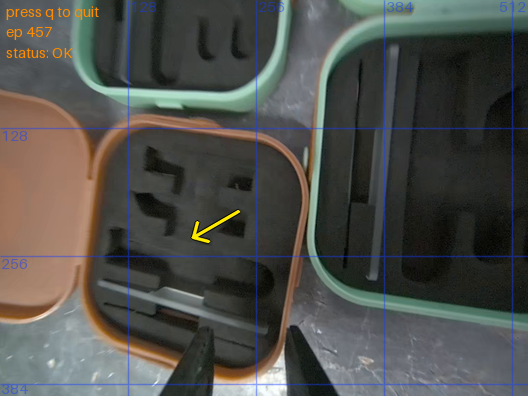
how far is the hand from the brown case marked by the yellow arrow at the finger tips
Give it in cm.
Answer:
Roughly 5.5 cm.
